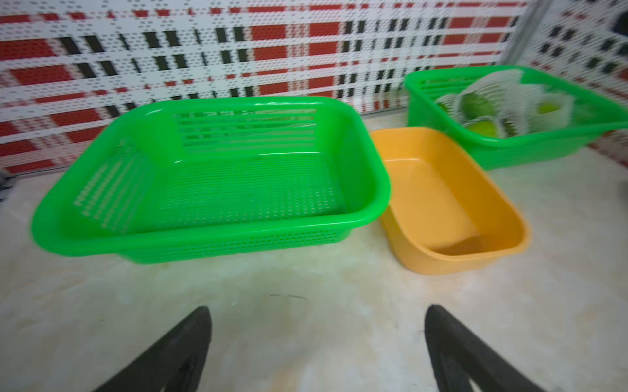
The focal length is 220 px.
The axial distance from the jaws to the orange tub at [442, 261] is 12.3 cm.
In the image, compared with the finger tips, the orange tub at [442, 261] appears higher.
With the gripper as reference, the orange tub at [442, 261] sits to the right.
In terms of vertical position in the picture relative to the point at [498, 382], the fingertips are further up.
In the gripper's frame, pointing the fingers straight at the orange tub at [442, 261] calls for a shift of 13.8 cm right and 8.4 cm down.
